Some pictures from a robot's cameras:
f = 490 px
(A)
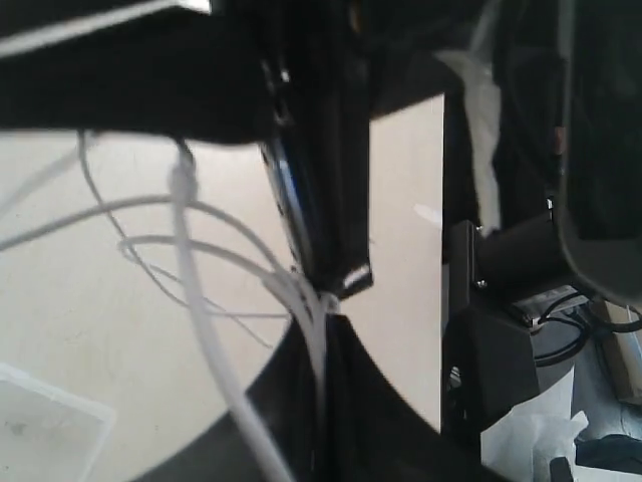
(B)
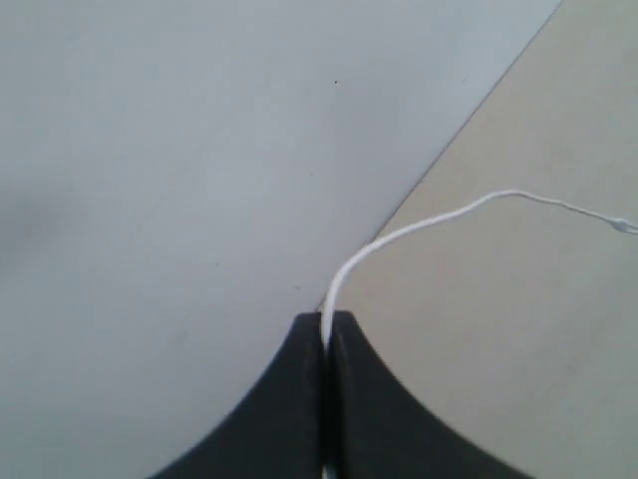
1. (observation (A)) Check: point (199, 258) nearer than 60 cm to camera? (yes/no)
Yes
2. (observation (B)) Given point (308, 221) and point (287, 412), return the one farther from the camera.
Point (308, 221)
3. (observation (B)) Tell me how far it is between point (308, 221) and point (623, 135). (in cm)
27.1 cm
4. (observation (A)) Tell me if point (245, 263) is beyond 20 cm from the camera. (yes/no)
Yes
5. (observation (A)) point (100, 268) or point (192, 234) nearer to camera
Point (100, 268)
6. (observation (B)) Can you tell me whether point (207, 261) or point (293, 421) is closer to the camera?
Point (293, 421)
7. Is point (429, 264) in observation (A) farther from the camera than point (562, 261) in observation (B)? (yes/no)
Yes
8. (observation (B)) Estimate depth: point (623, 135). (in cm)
41.0 cm
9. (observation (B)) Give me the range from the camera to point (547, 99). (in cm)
45.8 cm
